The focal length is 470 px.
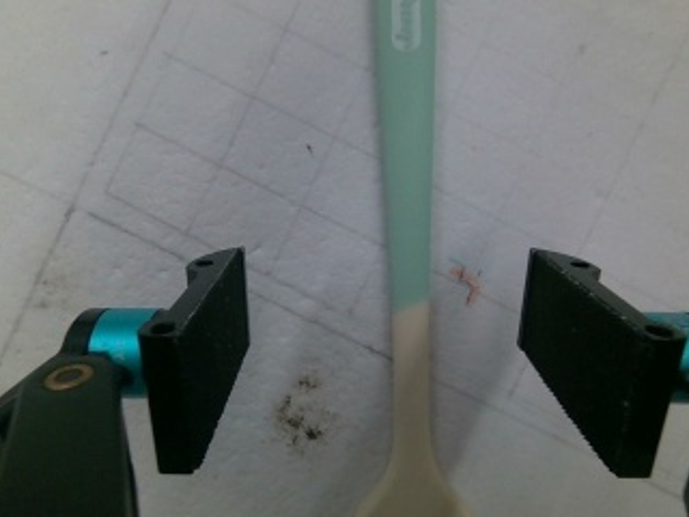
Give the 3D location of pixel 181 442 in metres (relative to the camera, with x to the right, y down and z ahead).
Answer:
(-0.024, 0.028, 0.070)

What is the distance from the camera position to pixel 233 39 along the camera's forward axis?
0.121 m

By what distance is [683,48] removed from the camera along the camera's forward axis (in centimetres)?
12.3

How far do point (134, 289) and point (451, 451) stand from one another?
0.312 ft

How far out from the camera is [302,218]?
0.404 ft

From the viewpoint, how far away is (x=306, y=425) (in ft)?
0.410

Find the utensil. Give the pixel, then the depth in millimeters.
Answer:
(405, 203), 123 millimeters

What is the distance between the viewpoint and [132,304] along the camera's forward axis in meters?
0.123

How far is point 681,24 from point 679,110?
0.022 meters

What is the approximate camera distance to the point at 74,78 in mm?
121

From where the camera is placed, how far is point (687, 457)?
4.82 inches

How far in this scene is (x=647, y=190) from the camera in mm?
124

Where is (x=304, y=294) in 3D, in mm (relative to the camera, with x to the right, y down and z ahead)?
(-11, 9, 124)

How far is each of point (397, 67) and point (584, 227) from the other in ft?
0.213

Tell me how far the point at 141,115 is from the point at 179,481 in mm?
97
